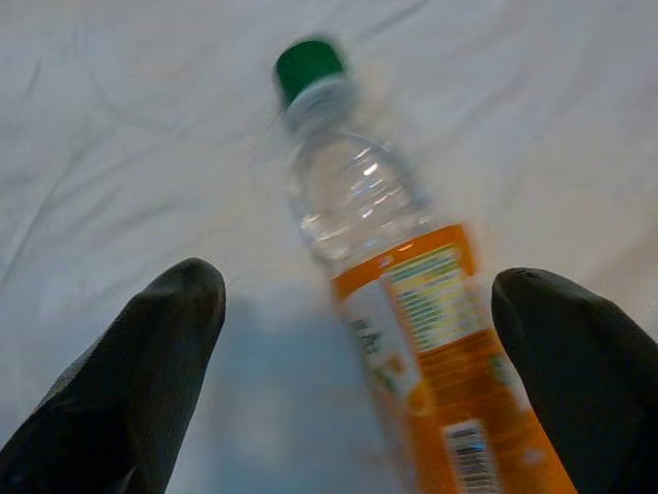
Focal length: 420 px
Do you think pixel [559, 222] or the bottle at [391, 258] is closer to the camera? Format: JSON
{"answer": "bottle at [391, 258]"}
Verify: pixel [356, 232] has smaller depth from the camera than pixel [551, 292]. Format: JSON
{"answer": false}
What's the depth to pixel [542, 343], in centimetres? Format: JSON
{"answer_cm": 8.2}
what is distance between pixel [542, 343] and the bottle at [391, 258]
Report lengths in centimetres. Format: JSON
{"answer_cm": 6.3}
Please give distance of pixel [551, 292] from pixel [172, 141]. Report lengths in centimetres. Format: JSON
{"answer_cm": 16.8}
Distance of pixel [360, 379] from the lens, in centimetres? Format: JSON
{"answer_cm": 16.9}
Compute the depth of pixel [115, 135] in camera coordinates. Report lengths in centimetres. Format: JSON
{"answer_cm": 19.1}
At what distance from the camera does pixel [172, 141] appear, in centimetres? Format: JSON
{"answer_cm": 19.0}
